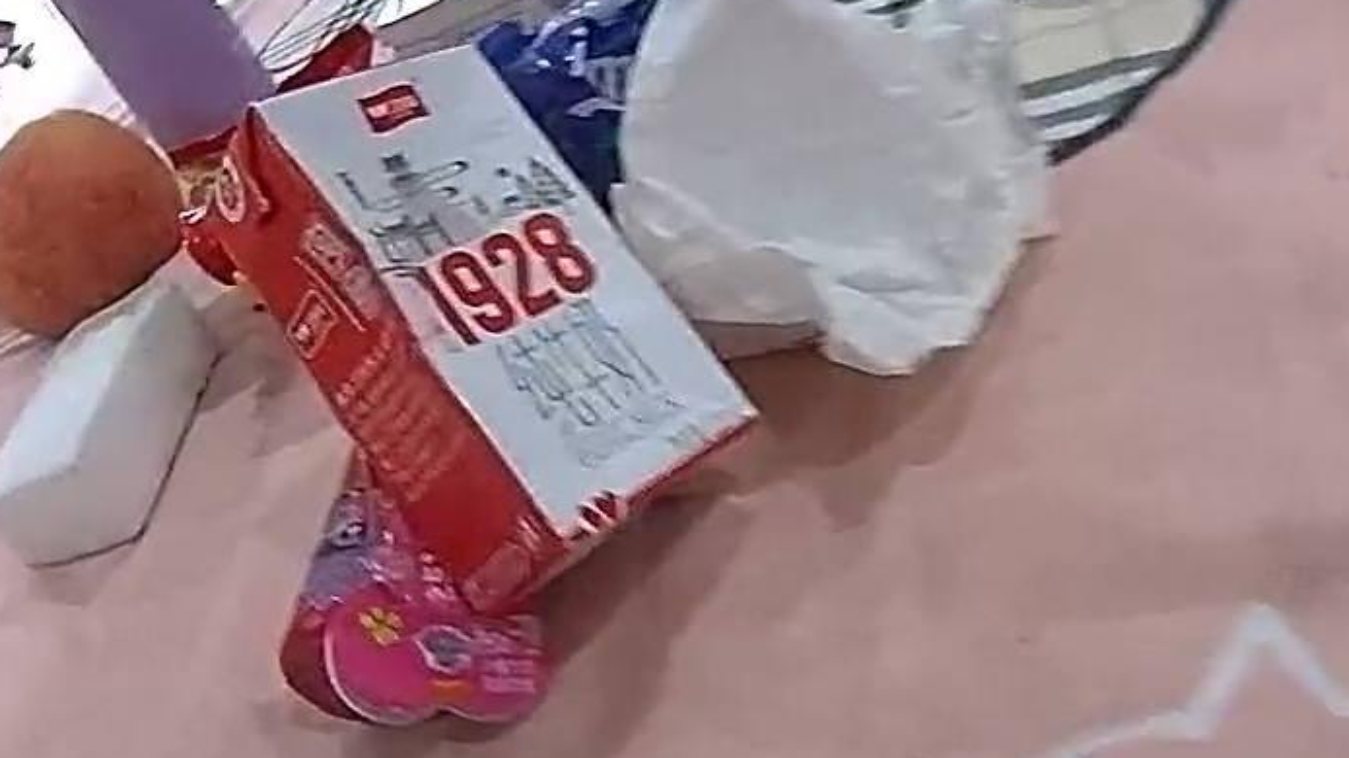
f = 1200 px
- the red carton located at (519, 387) how wide
(Unit: centimeters) Digits only.
= 5.4
- Depth of the tissue located at (832, 177) from the viewer in centimeters? Digits only.
= 19.5
- The red carton located at (519, 387) — depth in centimeters? Digits only.
= 17.5
